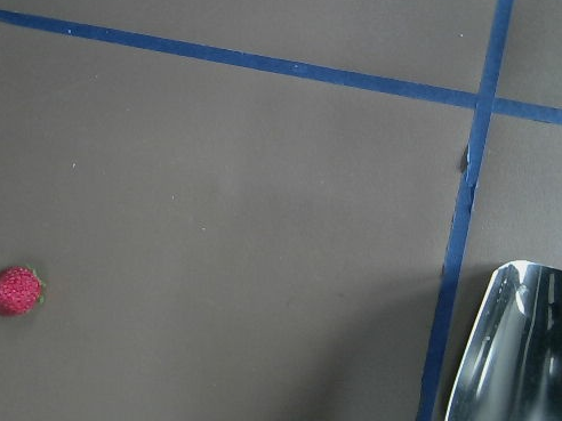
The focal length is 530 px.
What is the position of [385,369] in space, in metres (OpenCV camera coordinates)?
(0.063, 0.096, 0.321)

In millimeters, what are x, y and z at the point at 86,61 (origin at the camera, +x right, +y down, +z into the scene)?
(-136, -105, 366)

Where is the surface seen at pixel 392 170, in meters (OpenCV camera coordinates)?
(0.070, -0.025, 0.333)

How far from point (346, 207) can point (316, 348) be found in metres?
0.09

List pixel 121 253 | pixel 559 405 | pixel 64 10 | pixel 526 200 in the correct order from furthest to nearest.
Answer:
pixel 64 10 → pixel 121 253 → pixel 526 200 → pixel 559 405

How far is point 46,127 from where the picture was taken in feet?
1.19

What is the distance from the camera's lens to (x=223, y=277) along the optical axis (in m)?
0.34

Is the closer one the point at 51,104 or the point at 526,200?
the point at 526,200

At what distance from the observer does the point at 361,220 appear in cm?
33.2

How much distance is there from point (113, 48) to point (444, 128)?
230 mm

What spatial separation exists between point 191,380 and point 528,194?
237 mm

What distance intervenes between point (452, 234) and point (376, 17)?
0.489ft

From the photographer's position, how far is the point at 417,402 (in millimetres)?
317

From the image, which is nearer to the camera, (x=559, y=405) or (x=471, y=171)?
(x=559, y=405)

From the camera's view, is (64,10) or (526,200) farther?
(64,10)

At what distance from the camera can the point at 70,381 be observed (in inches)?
13.46

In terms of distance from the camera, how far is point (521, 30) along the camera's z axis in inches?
13.16

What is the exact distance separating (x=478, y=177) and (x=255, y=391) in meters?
0.19

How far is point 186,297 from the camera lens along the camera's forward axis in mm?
340

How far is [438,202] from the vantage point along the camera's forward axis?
12.92 inches

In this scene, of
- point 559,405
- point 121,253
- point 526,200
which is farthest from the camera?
point 121,253

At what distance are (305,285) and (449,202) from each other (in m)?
0.10

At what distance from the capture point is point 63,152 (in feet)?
1.18
